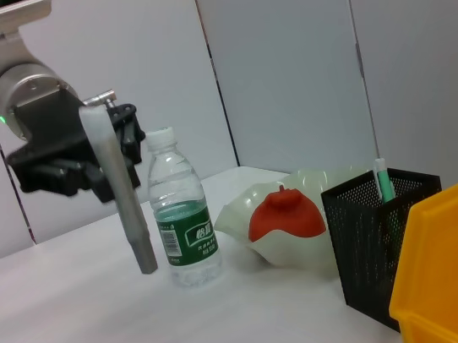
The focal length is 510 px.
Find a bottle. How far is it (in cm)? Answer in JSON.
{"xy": [175, 188], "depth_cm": 55.5}
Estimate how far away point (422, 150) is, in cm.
65.2
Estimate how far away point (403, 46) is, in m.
0.624
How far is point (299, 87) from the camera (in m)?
0.818
